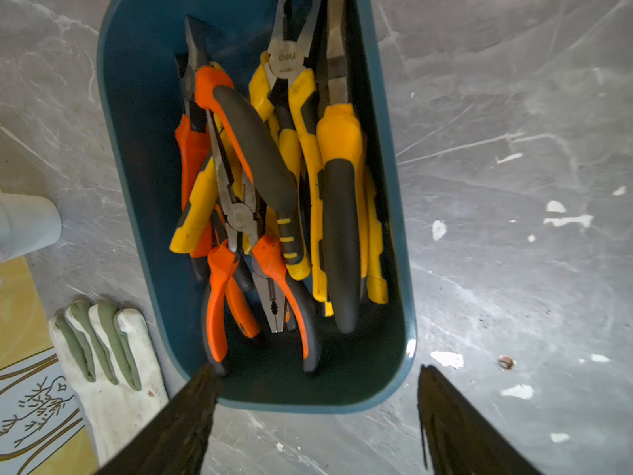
the storage box seen at 128,123 further than 0.1 metres from cam
Answer yes or no.
Yes
From the camera's point of view, is the surface at 217,288 or the small white flower pot seen at 18,222 farther away? Reply in plain English.
The small white flower pot seen at 18,222 is the farther one.
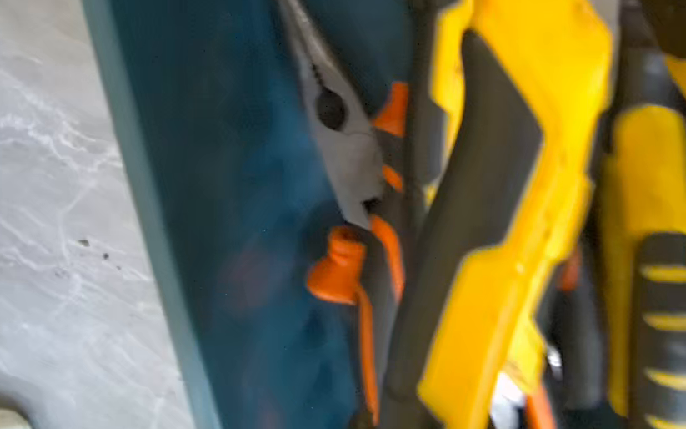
the surface at 239,368 further than 0.2 metres from cam
Answer yes or no.
No
From the camera's point of view, is the surface at 603,25 or the surface at 47,145 farther away? Reply in plain English.
The surface at 47,145 is the farther one.
